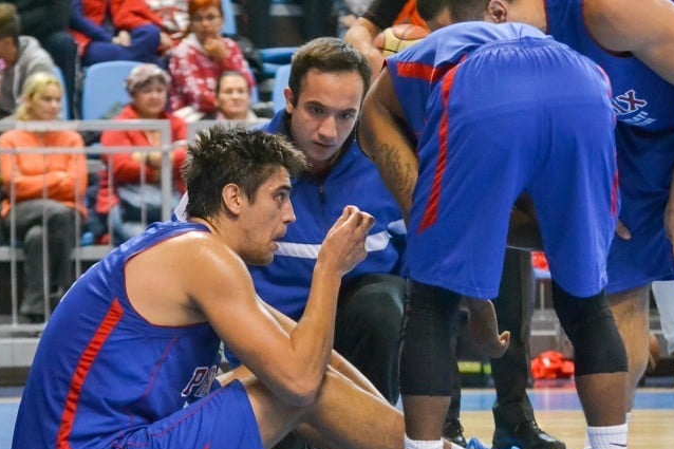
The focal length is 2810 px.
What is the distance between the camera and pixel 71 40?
1694 cm

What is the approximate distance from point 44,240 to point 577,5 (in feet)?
28.2

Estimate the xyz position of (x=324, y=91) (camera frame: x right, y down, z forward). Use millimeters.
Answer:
(-31, -344, 7260)

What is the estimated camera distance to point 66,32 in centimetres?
1717

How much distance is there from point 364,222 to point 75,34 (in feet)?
39.3

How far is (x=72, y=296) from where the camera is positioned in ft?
19.9

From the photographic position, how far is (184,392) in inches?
246

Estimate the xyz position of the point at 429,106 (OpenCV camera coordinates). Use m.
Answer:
(0.20, -0.26, 6.05)

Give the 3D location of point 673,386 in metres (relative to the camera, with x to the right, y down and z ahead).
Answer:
(1.80, 0.87, 15.04)

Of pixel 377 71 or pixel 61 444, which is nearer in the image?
pixel 61 444

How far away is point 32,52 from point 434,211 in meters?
10.7

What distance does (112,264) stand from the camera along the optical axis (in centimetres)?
600

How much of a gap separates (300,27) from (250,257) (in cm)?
1285

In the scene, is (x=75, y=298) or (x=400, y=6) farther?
(x=400, y=6)

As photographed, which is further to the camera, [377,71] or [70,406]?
[377,71]

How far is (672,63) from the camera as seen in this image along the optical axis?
21.2 ft

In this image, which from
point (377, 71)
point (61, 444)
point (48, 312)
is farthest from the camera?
point (48, 312)

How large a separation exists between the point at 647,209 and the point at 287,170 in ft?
4.79

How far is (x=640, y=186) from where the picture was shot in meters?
7.33

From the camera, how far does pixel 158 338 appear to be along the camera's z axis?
595 cm

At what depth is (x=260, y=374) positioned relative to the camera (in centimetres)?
585

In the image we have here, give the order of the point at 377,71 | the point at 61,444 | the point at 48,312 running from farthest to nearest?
the point at 48,312 > the point at 377,71 > the point at 61,444

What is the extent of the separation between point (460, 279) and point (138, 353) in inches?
27.7
